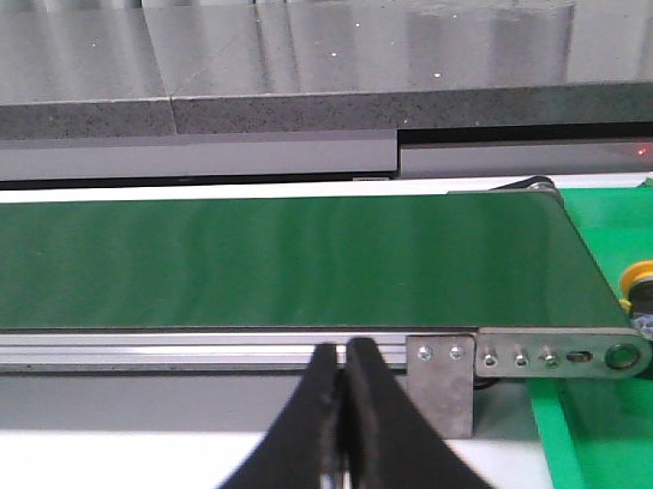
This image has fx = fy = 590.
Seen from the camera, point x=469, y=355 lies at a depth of 0.293 m.
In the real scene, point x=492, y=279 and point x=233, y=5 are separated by 0.867 m, point to point.
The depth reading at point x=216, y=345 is 0.307 m.
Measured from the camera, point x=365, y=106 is 0.561 m away.
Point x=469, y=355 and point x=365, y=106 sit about 0.329 m from each other.
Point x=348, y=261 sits 0.350 m from the camera.
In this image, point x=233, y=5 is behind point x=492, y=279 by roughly 0.704 m.
